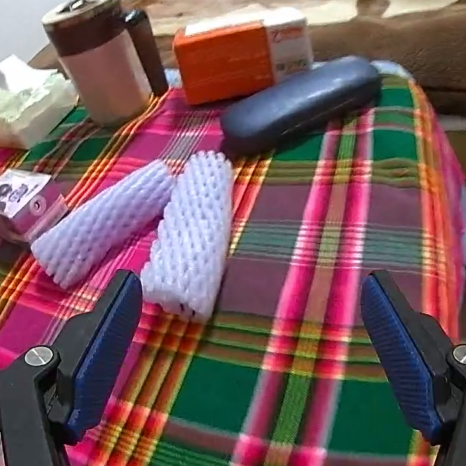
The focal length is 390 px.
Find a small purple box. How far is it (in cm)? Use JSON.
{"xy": [19, 203], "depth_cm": 25.5}
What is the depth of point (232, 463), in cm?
13.7
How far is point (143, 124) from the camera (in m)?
0.376
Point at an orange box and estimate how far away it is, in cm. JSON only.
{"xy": [238, 57], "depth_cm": 34.9}
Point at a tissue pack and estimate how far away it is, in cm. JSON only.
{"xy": [22, 108], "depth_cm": 38.6}
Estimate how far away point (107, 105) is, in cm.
38.6
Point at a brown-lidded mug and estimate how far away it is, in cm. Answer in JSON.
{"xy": [102, 57], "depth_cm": 34.8}
